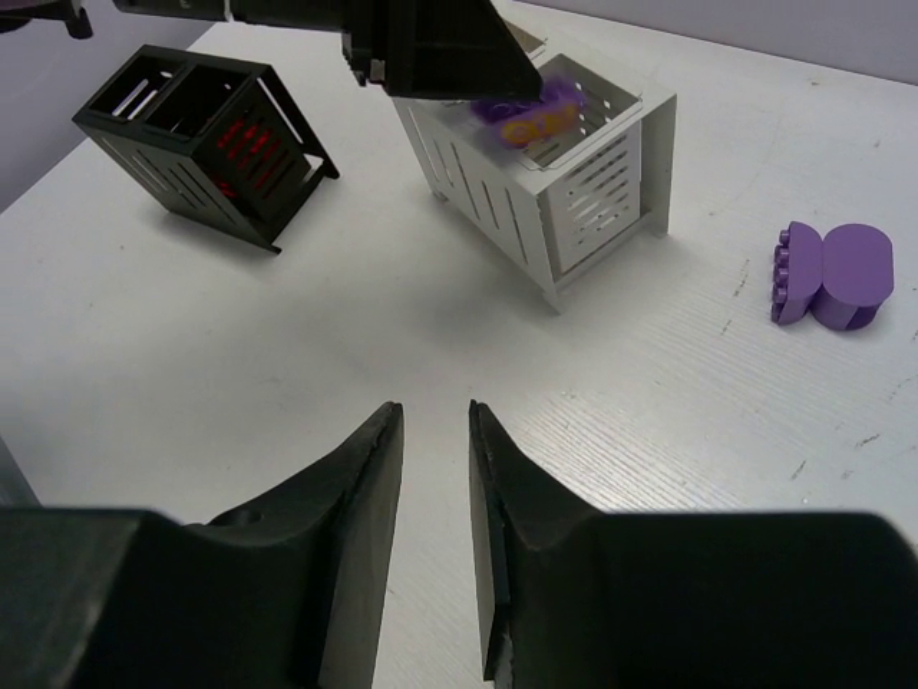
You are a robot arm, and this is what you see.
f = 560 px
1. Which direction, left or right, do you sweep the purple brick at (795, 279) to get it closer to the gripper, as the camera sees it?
Left
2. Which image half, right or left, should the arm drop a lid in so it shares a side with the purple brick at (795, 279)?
Right
